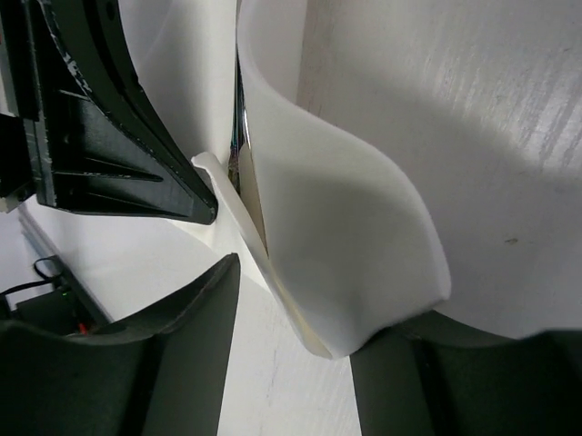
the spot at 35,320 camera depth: 42 cm.
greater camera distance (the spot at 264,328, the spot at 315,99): The spot at 264,328.
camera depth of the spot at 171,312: 9 cm.
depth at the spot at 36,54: 14 cm.
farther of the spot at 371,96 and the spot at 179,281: The spot at 179,281.
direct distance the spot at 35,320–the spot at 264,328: 37 cm.
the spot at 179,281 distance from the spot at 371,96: 20 cm.
